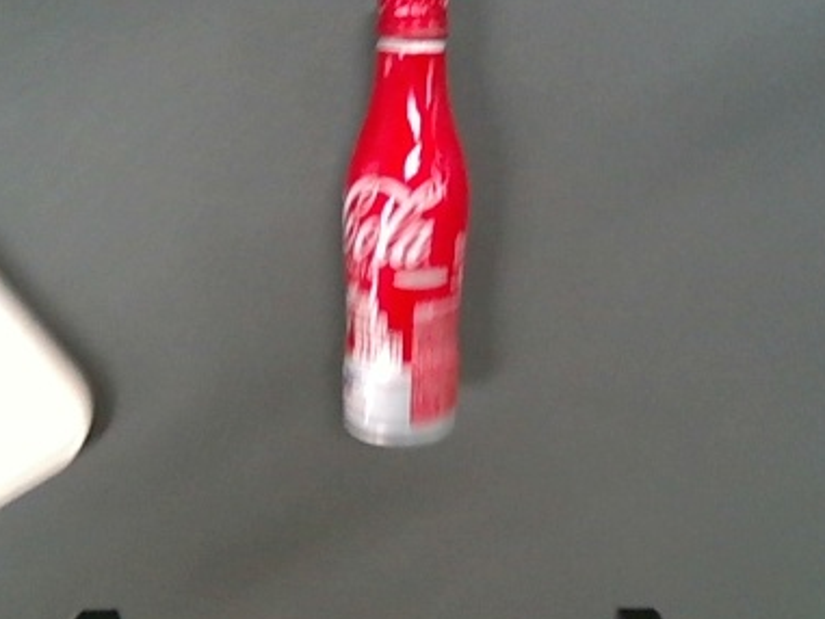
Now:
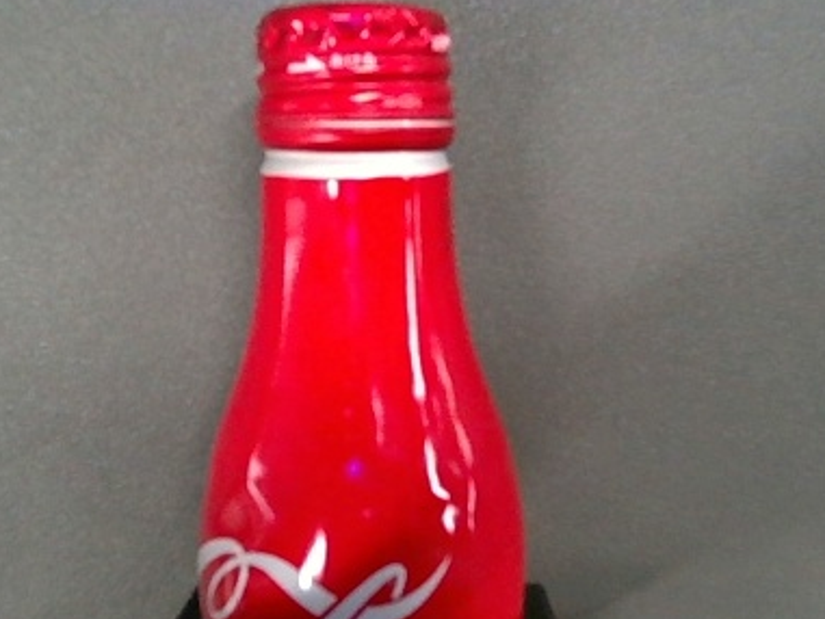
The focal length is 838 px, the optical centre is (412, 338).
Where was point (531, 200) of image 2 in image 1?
[473, 56]
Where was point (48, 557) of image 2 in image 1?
[267, 203]
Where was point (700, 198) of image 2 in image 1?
[547, 57]
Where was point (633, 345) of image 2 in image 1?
[517, 122]
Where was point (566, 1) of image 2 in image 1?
out of view
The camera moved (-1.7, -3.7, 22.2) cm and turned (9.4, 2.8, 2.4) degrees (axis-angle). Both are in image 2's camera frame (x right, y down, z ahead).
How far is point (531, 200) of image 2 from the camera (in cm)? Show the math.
Match in image 1: (473, 56)
Lens distortion: small
Without the rotation = (473, 56) rotated by (-9.4, -2.8, -2.4) degrees = (422, 201)
Disparity in x = 422 − 531 = -109 px
Pixels from centre = 422 − 412 = 10 px
Depth = (focal length × move right − pixels from centre × move ahead) / disparity = (838 × (-1.7) − 10 × 22.2) / (-109) = (-1424.6 − 222) / (-109) = -1646.6 / (-109) = 15.1 cm
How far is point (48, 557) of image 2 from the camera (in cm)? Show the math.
Match in image 1: (267, 203)
Lens distortion: small
Without the rotation = (267, 203) rotated by (-9.4, -2.8, -2.4) degrees = (224, 348)
Disparity in y = 348 − 557 = -209 px
Pixels from centre = 348 − 338 = 10 px
Depth = (focal length × move down − pixels from centre × move ahead) / disparity = (838 × (-3.7) − 10 × 22.2) / (-209) = (-3100.6 − 222) / (-209) = -3322.6 / (-209) = 15.9 cm
